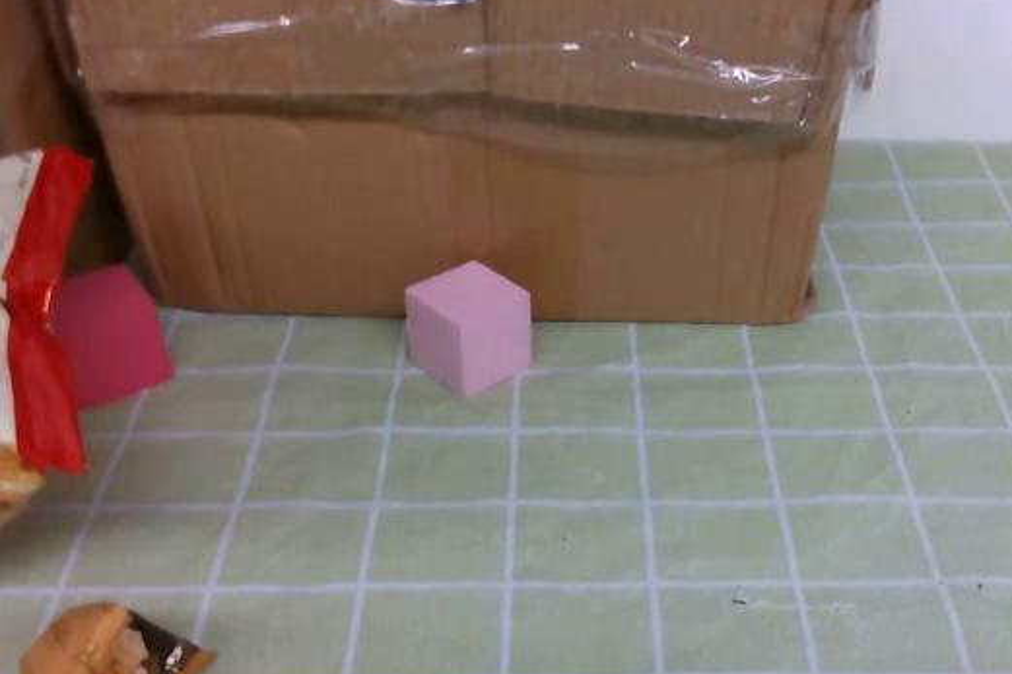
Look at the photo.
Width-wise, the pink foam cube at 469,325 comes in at 5.8 cm.
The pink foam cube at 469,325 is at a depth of 49.1 cm.
